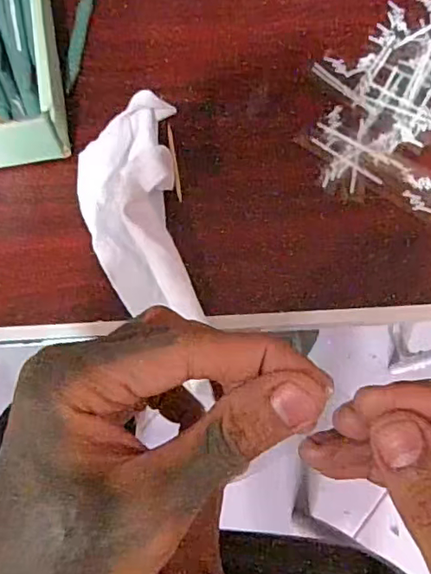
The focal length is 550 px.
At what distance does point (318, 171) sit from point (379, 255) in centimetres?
7.1

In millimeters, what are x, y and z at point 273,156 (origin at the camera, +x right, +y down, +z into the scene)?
(41, -92, 391)

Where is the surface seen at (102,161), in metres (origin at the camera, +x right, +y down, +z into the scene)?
(-0.072, -0.080, 0.354)

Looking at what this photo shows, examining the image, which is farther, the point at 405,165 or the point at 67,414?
the point at 405,165

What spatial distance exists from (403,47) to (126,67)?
0.203 metres

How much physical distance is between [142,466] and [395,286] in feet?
0.840

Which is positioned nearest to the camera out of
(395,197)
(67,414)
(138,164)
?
(67,414)

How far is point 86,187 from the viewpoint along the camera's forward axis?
0.357 m

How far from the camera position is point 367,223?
1.244ft

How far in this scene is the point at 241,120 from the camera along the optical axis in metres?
0.397

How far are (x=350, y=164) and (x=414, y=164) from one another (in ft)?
0.148

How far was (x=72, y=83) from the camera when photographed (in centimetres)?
39.3

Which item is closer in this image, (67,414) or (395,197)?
(67,414)

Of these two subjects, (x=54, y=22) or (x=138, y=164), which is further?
(x=54, y=22)

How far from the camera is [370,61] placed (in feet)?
1.333

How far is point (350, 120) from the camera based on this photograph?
0.394 metres

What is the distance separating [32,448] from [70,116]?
0.276 metres

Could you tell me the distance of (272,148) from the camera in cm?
39.2

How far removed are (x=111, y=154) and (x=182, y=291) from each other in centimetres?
9.8

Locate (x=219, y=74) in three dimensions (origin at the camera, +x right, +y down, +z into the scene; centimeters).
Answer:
(0.3, -15.5, 40.7)

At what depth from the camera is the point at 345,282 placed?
373 mm

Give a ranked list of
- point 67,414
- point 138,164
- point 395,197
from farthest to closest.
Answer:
1. point 395,197
2. point 138,164
3. point 67,414

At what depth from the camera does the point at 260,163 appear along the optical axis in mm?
389
